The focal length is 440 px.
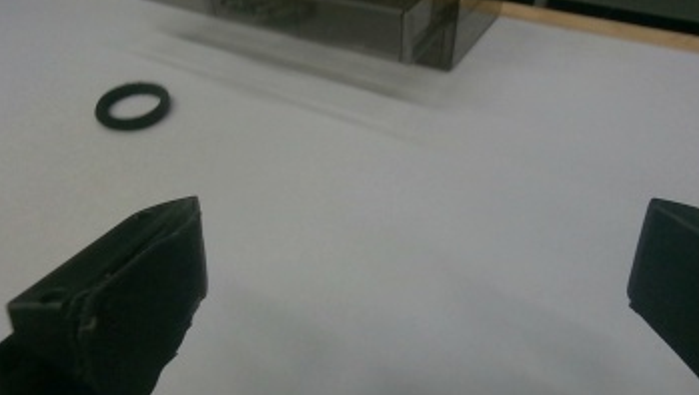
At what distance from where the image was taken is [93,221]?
0.697 ft

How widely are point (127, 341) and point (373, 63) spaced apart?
0.956 feet

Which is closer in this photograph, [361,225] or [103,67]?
[361,225]

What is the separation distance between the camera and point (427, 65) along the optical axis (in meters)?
0.318

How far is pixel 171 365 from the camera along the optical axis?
0.524ft

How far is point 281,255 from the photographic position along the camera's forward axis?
0.638 feet

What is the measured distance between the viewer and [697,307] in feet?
0.231

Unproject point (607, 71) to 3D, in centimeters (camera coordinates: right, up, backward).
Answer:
(19.1, 9.3, -30.9)

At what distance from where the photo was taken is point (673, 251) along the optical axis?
0.074 m

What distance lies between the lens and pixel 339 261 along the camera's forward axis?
0.191m

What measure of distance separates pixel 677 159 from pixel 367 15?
0.635 ft

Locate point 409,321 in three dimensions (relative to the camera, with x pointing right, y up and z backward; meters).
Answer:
(0.024, -0.048, -0.169)

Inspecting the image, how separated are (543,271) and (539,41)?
0.240 m

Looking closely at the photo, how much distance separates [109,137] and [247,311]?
0.511 ft

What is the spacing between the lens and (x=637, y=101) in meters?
0.278

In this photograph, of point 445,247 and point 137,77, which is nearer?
point 445,247

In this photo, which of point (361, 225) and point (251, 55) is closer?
point (361, 225)

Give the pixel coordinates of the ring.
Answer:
(133, 107)
